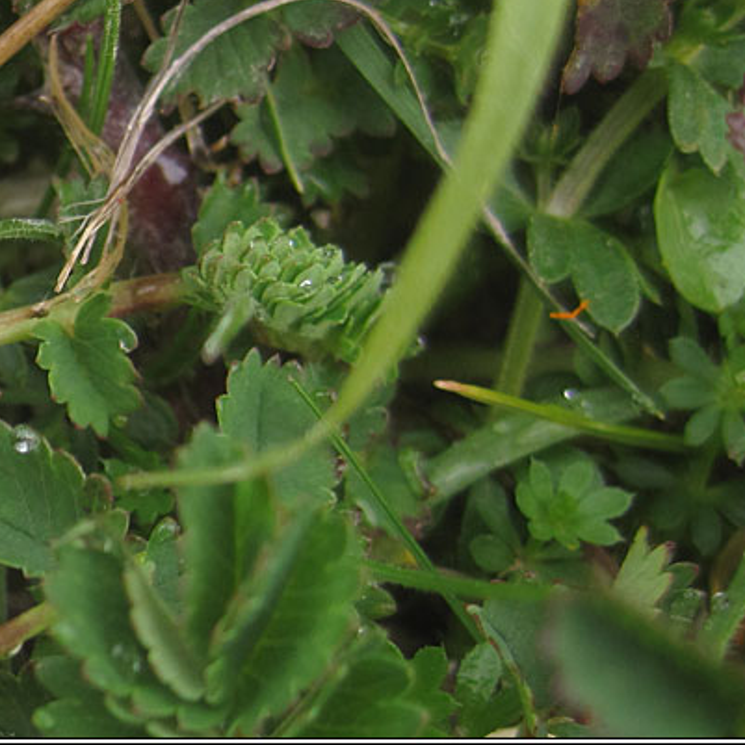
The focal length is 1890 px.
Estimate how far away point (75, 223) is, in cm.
13.2
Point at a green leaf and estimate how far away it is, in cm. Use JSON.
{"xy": [287, 619], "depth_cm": 9.9}
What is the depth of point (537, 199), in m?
0.139
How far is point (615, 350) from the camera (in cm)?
14.0
